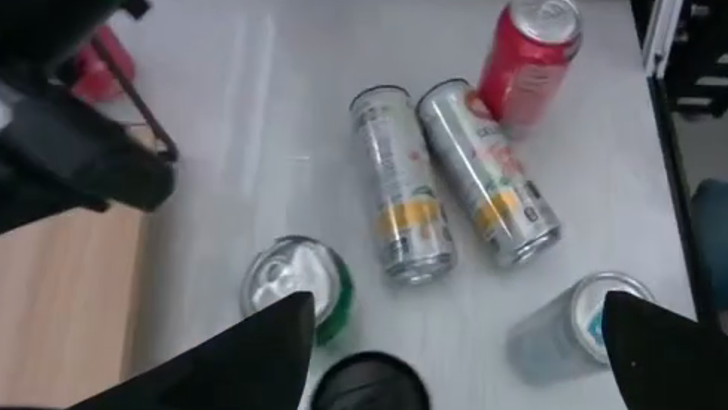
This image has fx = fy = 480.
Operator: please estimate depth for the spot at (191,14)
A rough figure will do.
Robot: 20 inches
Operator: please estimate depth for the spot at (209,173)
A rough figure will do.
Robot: 17 inches
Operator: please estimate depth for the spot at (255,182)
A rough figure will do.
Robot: 17 inches
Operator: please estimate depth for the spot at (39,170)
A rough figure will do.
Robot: 7 inches
